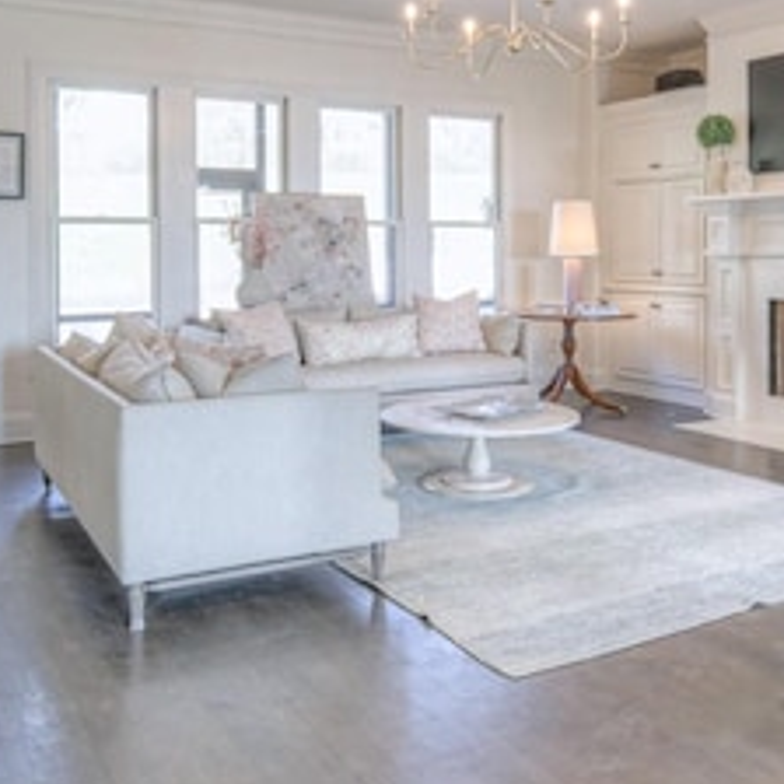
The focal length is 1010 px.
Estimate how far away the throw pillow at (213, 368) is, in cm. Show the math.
Edge pixels: (173, 347), (264, 360)
Actual span ≈ 31.2 cm
Apparent span = √((264 − 173)² + (360 − 347)²) = 92 px
Depth = focal length × actual span / apparent span = 1010 × 31.2 / 92 = 342.5 cm
